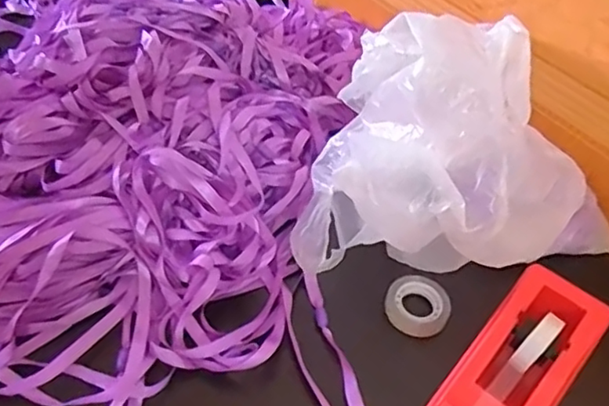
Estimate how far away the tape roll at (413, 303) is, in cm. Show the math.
Edge pixels: (383, 307), (451, 307)
Actual span ≈ 5.2 cm
Span in pixels = 451 − 383 = 68 px
Focal length ≈ 590 px
Distance from the camera = focal length × actual span ÷ span in pixels = 590 × 5.2 ÷ 68 = 45.1 cm
